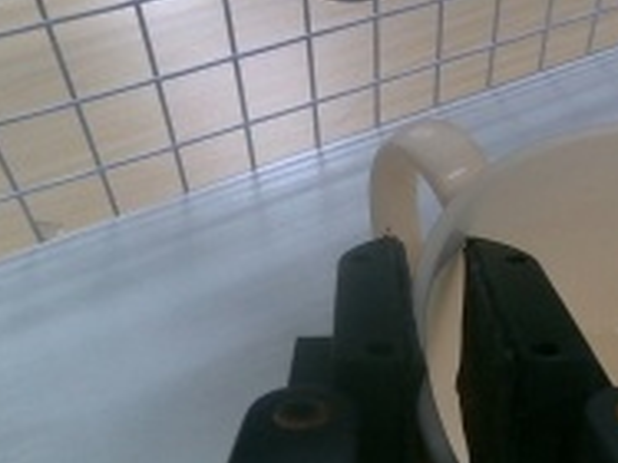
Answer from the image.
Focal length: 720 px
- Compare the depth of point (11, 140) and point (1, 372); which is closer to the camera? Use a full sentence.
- Between point (11, 140) and point (1, 372), the one closer to the camera is point (1, 372).
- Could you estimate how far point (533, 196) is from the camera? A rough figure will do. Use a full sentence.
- The depth at point (533, 196) is 145 millimeters.
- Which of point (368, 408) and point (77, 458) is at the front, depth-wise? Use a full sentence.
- Between point (368, 408) and point (77, 458), the one that comes first in depth is point (368, 408).
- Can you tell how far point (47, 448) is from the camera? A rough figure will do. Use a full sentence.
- Point (47, 448) has a depth from the camera of 188 millimeters.
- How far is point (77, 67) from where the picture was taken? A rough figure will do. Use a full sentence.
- From where the picture was taken, point (77, 67) is about 344 millimeters away.
